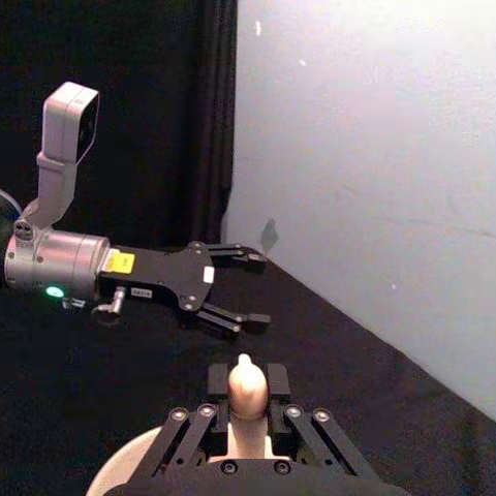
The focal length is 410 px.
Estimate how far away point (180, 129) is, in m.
0.96
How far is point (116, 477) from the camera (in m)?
0.23
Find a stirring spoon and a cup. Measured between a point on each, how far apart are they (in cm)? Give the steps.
Stirring spoon: at (247, 386), depth ~ 14.6 cm
Cup: at (107, 475), depth ~ 22.8 cm
Gap across the image ~ 10.9 cm
Depth gap = 22.8 - 14.6 = 8.2 cm
Total distance = sqrt(gap across the image**2 + depth gap**2) = sqrt(10.9**2 + 8.2**2) = 13.6 cm
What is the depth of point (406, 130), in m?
0.50
